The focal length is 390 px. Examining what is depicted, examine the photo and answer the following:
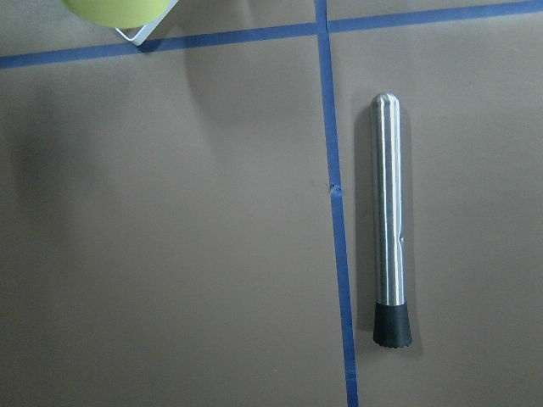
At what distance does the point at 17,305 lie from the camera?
13.85 inches

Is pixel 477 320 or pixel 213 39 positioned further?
pixel 477 320

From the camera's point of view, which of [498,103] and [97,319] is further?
[97,319]

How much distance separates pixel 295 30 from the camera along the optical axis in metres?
0.326

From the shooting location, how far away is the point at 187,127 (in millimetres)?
335

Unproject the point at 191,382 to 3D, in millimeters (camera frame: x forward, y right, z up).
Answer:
(357, -73, -161)

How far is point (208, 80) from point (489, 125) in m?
0.239

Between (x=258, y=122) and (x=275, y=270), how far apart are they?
5.08 inches

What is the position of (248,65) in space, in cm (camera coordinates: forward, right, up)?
(32.9, -2.0, 11.7)

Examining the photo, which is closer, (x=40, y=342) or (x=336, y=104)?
(x=336, y=104)

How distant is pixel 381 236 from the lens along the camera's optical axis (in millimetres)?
328

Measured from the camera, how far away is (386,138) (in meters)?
0.320

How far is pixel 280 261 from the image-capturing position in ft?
1.133

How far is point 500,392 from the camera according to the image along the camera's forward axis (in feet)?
1.165

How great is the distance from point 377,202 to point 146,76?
220 mm

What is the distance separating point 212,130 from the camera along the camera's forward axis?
33.5 cm

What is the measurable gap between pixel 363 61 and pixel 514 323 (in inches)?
10.42

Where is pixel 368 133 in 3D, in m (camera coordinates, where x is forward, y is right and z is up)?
(0.334, 0.082, 0.061)

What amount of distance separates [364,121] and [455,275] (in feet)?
0.511

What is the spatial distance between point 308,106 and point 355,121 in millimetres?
42

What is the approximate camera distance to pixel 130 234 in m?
0.344
